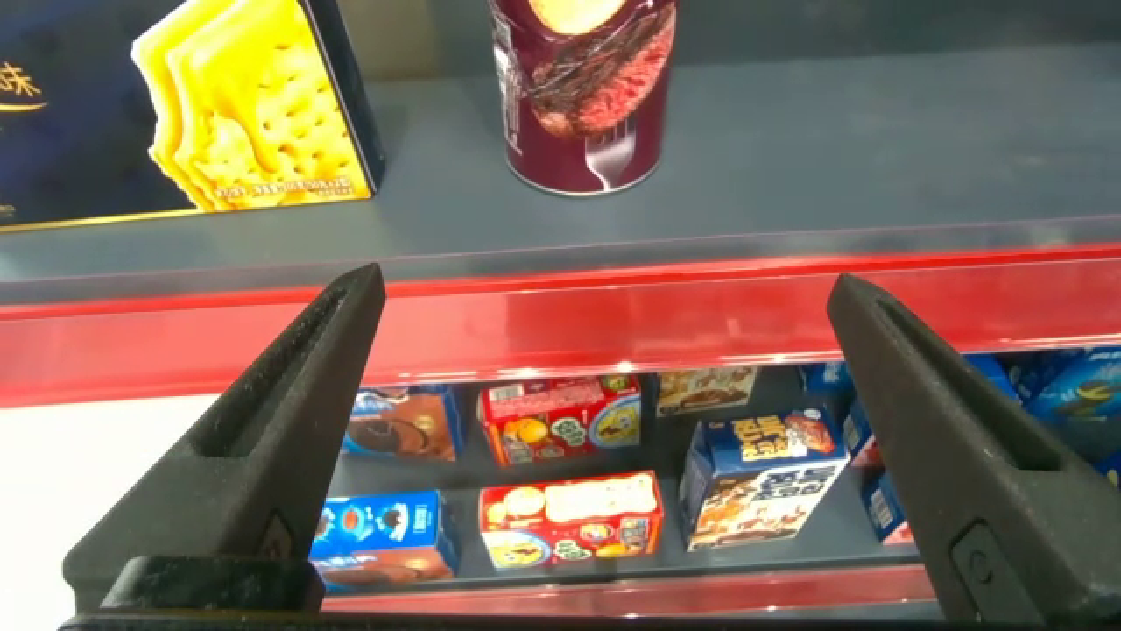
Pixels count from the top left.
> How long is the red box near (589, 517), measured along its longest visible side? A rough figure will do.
15 centimeters
